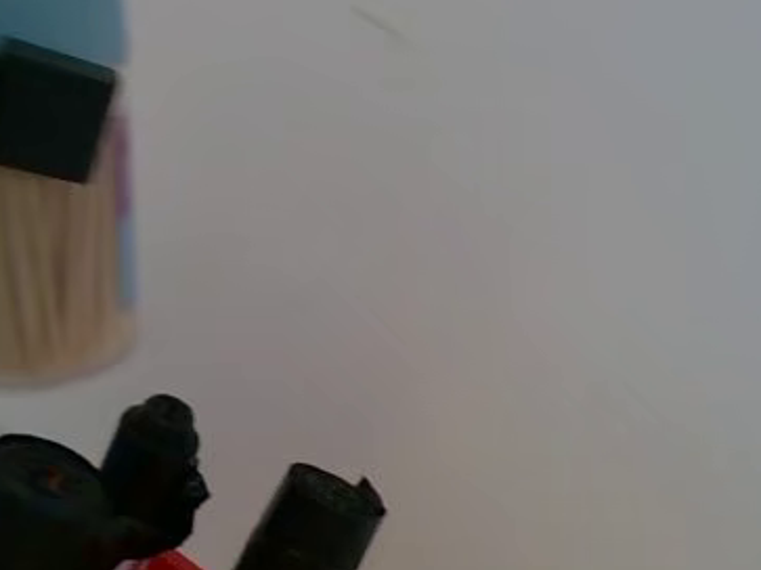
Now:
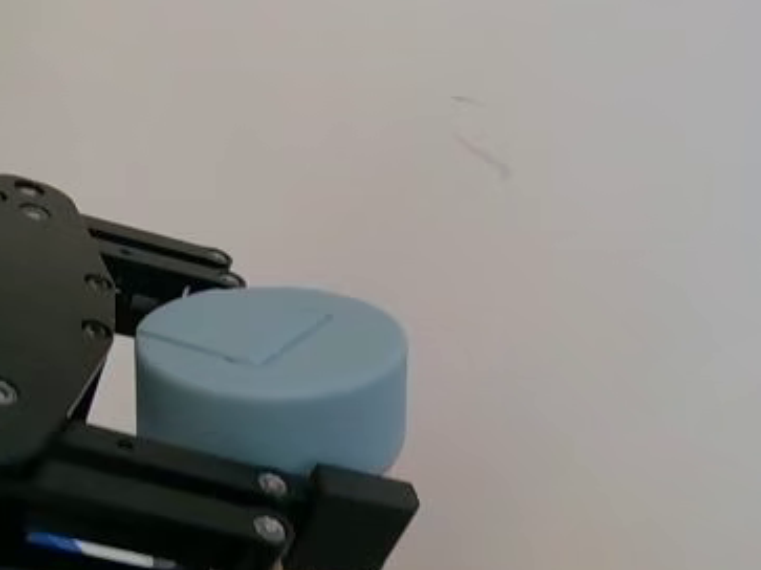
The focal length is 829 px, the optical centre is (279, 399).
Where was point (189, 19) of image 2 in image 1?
out of view
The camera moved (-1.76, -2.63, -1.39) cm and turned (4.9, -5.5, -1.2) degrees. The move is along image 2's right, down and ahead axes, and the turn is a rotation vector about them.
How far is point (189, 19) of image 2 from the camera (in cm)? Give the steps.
In image 1: out of view, so can't triangulate
Depth ≈ 55.4 cm
